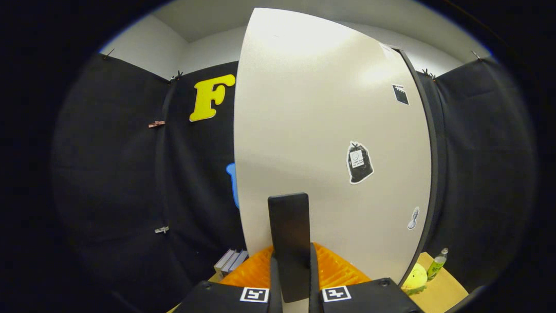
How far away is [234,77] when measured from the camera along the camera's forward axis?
848 millimetres

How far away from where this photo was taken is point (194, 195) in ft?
2.718

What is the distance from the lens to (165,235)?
0.744 metres

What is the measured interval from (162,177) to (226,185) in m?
0.473

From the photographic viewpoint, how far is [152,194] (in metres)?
0.801

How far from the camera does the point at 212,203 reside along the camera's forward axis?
2.662ft

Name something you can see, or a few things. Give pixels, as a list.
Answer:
- cabinet door (323, 136)

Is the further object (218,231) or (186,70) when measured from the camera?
(186,70)

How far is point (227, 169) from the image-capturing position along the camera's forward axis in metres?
0.802

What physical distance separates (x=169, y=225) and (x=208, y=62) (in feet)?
4.052

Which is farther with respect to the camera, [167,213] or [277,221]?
[167,213]

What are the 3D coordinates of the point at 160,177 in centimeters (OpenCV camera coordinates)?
(-74.8, 12.4, 86.6)

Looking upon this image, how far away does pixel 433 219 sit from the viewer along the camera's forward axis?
65.9 centimetres

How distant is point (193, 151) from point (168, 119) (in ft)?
1.137

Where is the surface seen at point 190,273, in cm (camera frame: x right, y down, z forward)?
(-62.2, 84.8, 73.2)

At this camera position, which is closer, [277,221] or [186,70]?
[277,221]

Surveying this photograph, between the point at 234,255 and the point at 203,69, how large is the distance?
3.849ft

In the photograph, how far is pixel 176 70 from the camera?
0.949 m
